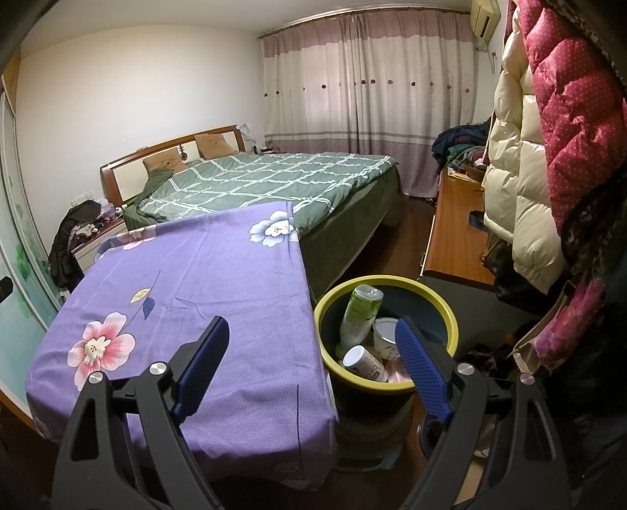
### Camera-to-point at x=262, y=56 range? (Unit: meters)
2.78 m

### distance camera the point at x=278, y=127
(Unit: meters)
3.25 m

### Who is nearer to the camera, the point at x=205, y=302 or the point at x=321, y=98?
the point at x=205, y=302

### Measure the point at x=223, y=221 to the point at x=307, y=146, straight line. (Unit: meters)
2.98 m

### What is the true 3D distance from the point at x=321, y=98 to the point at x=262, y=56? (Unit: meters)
1.38 m

